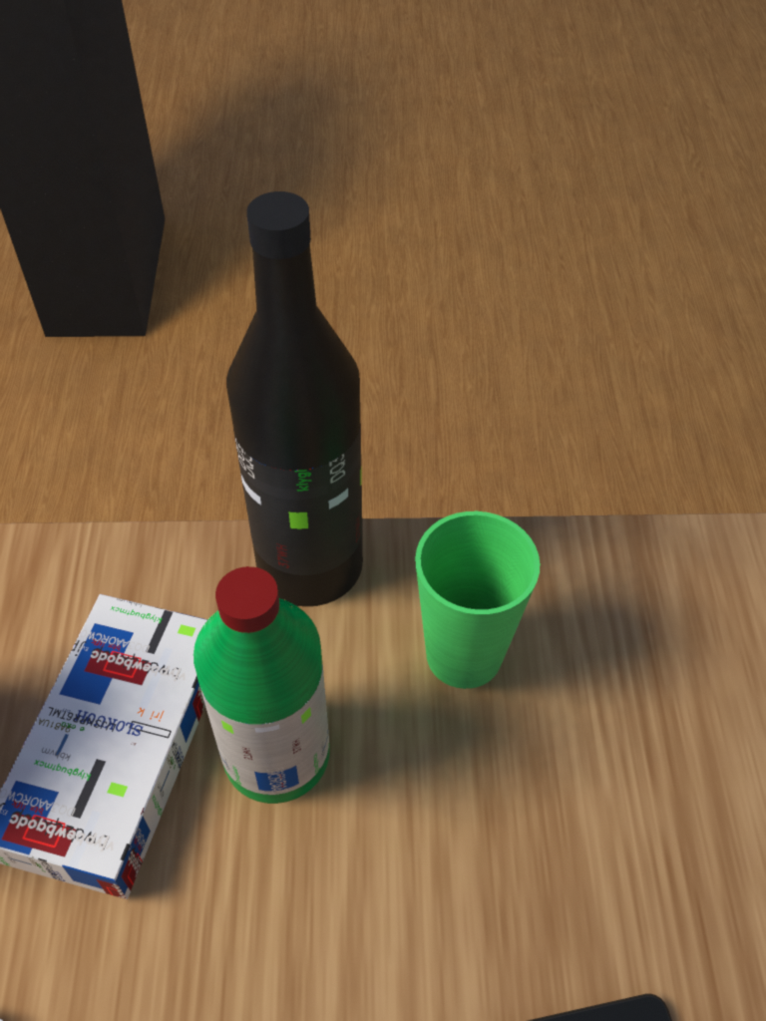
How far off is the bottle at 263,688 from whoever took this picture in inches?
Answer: 20.3 in
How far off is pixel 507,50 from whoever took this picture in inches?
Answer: 94.1 in
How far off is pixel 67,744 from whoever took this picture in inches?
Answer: 24.0 in
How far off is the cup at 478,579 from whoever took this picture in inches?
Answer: 26.0 in
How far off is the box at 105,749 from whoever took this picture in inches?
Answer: 23.9 in
